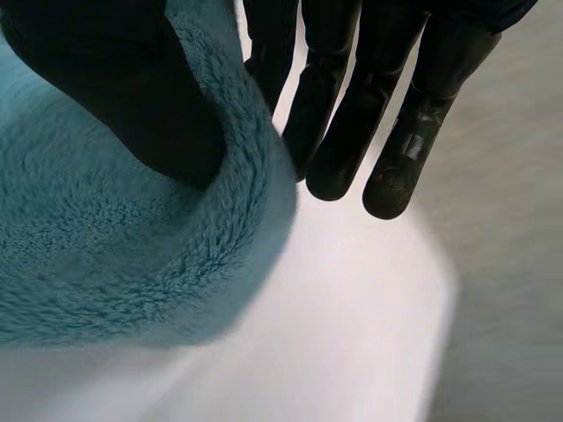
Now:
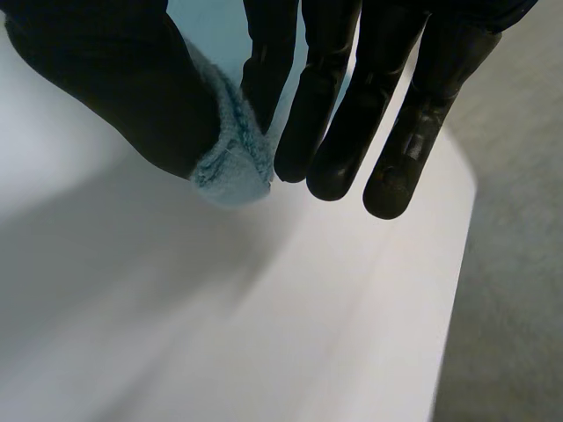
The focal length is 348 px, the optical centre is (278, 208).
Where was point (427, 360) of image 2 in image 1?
out of view
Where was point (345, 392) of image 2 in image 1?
out of view
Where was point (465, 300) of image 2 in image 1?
[445, 406]
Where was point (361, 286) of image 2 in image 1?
out of view
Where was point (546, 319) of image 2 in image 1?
out of view
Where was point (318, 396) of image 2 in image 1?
out of view
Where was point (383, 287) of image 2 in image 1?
out of view
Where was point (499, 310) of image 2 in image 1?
out of view
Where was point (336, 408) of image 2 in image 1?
out of view
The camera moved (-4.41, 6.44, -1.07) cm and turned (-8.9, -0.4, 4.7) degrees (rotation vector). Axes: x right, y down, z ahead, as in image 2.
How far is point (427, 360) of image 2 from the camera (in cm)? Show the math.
Same point in image 1: out of view, so can't triangulate
Depth ≈ 34.5 cm
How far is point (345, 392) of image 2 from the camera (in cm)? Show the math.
Same point in image 1: out of view, so can't triangulate
Depth ≈ 25.9 cm
